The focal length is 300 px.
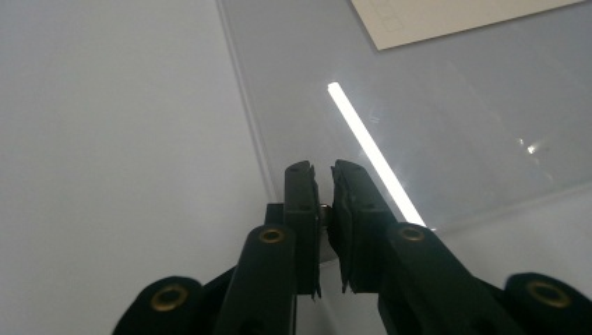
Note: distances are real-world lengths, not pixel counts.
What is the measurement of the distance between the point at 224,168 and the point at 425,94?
12.5 cm

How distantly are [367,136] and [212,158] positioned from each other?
8.7 cm

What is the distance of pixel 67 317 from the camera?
0.130 meters

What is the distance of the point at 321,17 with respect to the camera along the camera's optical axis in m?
0.206

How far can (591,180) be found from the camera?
15.6 cm

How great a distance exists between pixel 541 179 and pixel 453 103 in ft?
0.196

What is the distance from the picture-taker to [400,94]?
182 mm

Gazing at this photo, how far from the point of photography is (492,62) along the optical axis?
0.187 m

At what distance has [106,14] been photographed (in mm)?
205

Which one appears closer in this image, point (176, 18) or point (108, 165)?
point (108, 165)

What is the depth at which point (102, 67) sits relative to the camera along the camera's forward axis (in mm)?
187

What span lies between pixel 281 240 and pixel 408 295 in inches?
1.07

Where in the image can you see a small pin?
[324,207]

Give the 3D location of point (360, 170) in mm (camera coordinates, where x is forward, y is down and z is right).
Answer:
(96, 1, 21)

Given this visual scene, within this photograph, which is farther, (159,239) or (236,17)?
(236,17)

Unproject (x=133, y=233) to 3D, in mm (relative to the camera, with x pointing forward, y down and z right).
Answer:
(145, 32, -78)

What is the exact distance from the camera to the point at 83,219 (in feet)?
0.486
